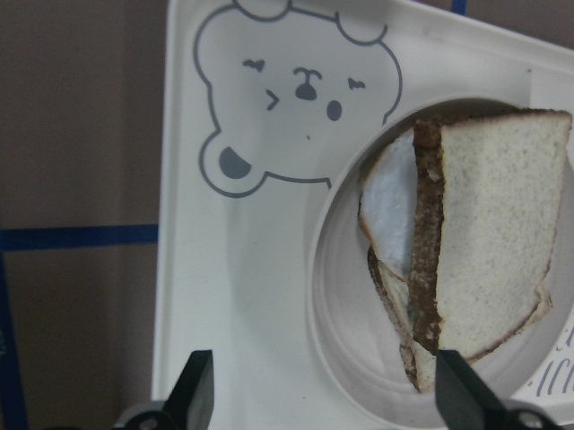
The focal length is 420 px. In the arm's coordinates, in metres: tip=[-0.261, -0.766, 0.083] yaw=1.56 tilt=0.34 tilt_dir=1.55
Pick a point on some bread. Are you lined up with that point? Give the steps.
Bread: pixel (469, 288)
Where the gripper would land: (265, 303)
Offset right in the image ≈ 0.103 m
Offset up in the image ≈ 0.008 m
Image right, in the arm's axes = (cos(yaw), sin(yaw)) = (cos(1.56), sin(1.56)) = (0.011, 1.000)
Image up, in the arm's axes = (-sin(yaw), cos(yaw)) = (-1.000, 0.011)
Move = offset right · image right + offset up · image up = 0.103 · (0.011, 1.000) + 0.008 · (-1.000, 0.011) = (-0.007, 0.103) m
Goal = tip + move = (-0.261, -0.766) + (-0.007, 0.103) = (-0.268, -0.663) m
Length of the move = √((-0.007)² + 0.103²) = 0.103 m
Lined up (within 0.02 m)? 0.103 ≥ 0.02, so no
